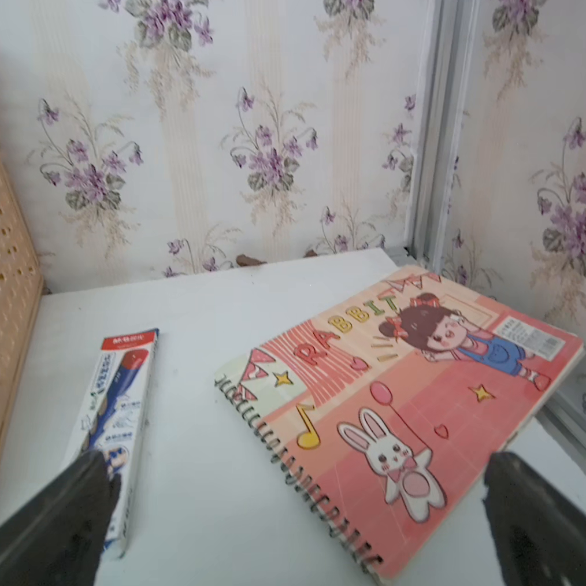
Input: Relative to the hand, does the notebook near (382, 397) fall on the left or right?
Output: Right
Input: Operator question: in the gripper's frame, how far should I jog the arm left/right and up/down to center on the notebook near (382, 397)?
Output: 7.0 cm to the right, 14.8 cm down
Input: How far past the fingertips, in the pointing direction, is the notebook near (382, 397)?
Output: About 16.6 cm
